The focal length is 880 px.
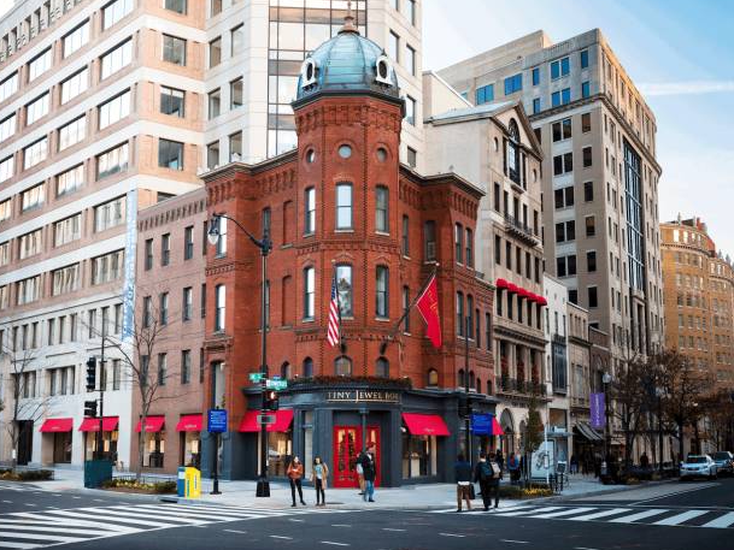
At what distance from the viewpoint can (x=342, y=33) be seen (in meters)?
46.4

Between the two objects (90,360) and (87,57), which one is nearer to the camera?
(90,360)

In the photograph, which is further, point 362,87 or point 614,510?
point 362,87

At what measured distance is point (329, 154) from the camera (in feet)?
142

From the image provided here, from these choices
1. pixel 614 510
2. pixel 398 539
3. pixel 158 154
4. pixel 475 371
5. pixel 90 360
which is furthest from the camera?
pixel 158 154

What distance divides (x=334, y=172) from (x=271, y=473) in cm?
1544

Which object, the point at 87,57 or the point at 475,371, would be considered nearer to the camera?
the point at 475,371

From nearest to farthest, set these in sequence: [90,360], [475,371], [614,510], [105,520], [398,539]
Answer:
[398,539]
[105,520]
[614,510]
[90,360]
[475,371]

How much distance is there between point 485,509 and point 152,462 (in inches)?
1177

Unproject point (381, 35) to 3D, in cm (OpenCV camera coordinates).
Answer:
(96, -1604, 5926)

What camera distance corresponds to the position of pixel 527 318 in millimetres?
64860

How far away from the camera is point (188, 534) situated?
20973 mm

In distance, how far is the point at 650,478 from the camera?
184 feet

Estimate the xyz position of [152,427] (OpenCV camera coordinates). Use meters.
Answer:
(-13.15, 9.39, 53.86)

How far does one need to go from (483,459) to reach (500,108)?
36.1 m

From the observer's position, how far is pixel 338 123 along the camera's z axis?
43596mm

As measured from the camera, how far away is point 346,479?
4074 centimetres

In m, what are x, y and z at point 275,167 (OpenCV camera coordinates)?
(-4.90, -5.73, 47.18)

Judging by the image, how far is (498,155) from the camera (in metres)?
62.0

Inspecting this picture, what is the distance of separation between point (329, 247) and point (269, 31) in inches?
904

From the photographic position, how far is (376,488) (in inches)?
1635

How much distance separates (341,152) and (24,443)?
42.5 m

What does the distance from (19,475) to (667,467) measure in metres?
53.0
